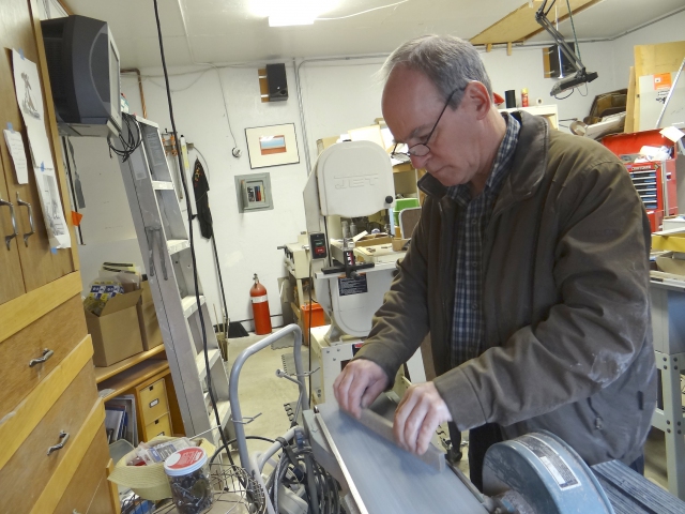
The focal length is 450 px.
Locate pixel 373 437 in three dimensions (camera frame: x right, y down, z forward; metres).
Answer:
(0.06, 0.33, 0.82)

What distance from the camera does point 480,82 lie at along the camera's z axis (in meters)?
0.92

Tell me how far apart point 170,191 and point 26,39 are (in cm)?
128

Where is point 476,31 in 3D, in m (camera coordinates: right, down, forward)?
(1.25, -2.10, 4.18)

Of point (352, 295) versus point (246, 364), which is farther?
point (246, 364)

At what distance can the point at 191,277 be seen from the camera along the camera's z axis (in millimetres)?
2414

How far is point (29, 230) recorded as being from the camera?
944mm

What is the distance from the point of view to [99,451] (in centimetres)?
119

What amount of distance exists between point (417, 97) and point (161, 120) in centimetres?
390

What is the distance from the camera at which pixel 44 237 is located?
3.36 ft

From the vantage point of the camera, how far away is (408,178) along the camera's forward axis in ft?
13.2

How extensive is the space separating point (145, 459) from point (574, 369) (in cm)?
123

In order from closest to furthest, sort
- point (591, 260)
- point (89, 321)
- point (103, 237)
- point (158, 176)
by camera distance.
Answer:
point (591, 260)
point (89, 321)
point (158, 176)
point (103, 237)

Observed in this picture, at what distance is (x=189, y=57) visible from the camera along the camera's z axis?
3.98m

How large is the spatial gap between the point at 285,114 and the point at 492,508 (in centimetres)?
426

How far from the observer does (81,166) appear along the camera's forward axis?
9.91ft

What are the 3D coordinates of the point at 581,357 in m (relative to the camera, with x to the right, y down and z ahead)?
(0.39, 0.16, 0.73)

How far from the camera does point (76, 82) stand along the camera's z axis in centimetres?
133

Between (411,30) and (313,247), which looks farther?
(411,30)

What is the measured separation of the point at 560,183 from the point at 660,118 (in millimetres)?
3527

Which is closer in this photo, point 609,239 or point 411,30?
point 609,239

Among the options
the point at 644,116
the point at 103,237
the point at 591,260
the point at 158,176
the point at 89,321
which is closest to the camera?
the point at 591,260

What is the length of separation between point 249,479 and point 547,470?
77 cm
